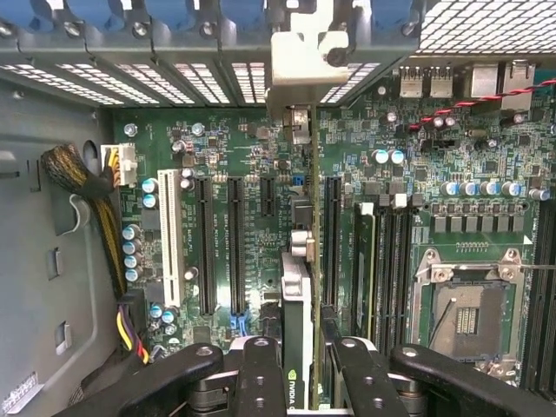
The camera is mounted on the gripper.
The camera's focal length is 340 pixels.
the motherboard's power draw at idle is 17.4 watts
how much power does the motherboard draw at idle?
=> the motherboard draws 17.4 watts at idle.
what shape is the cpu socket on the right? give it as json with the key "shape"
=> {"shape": "rectangular"}
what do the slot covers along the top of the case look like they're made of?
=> they look like they're made of metal.
Give the depth of the motherboard at pixel (216, 148) relative to the camera. Give it in cm. Number only.
=> 21.7
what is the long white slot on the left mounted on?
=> the green motherboard
